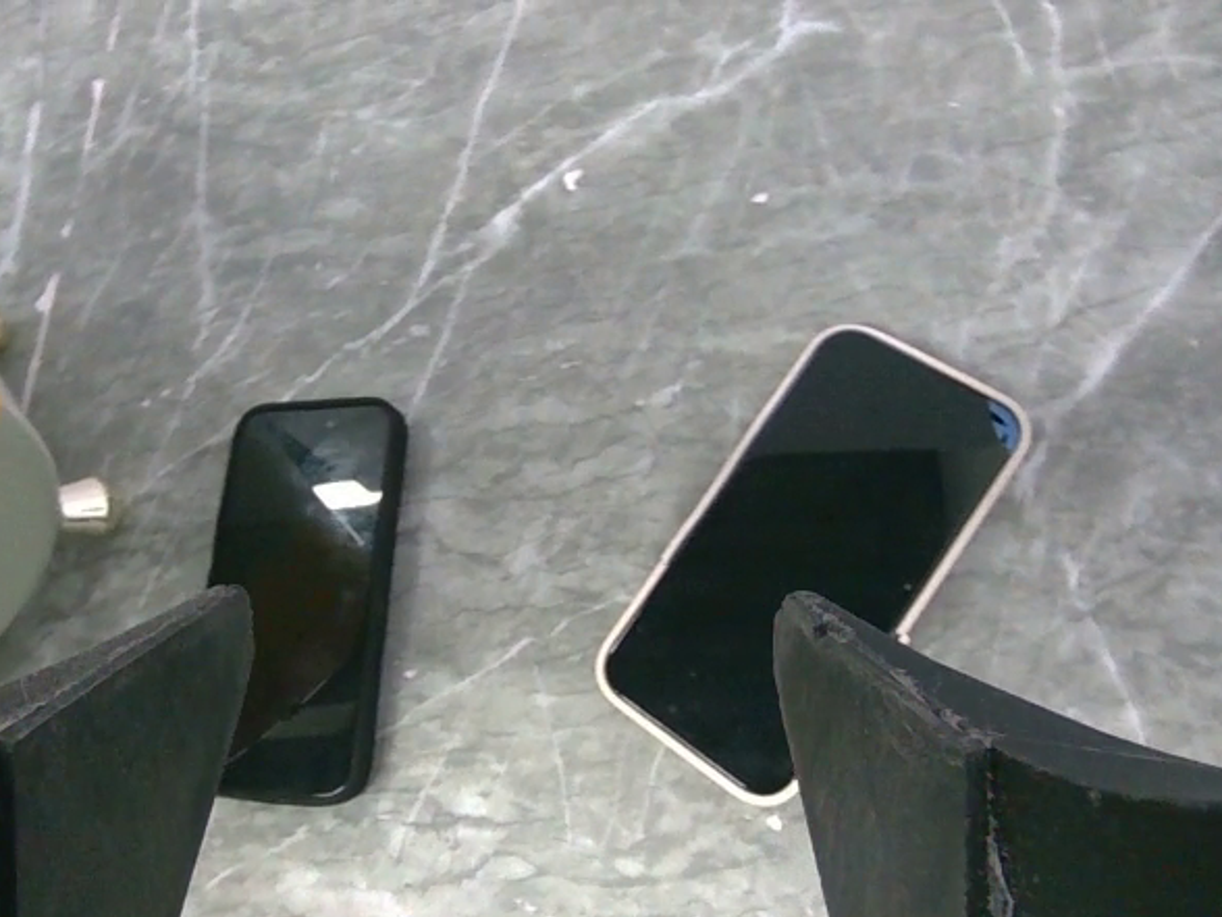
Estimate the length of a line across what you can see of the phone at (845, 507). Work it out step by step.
Real size ≈ 15.2 cm
Endpoints: (677, 753), (944, 364)
Apparent size = sqrt((944 - 677)^2 + (753 - 364)^2) = 472 px
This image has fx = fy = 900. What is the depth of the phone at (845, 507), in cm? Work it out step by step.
Distance from the camera = focal length * real size / apparent size = 900 * 15.2 / 472 = 29.0 cm
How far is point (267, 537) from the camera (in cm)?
34.7
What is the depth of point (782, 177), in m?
0.339
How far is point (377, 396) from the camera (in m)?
0.364
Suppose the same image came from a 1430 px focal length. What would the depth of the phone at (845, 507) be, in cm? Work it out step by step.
Distance from the camera = focal length * real size / apparent size = 1430 * 15.2 / 472 = 46.1 cm
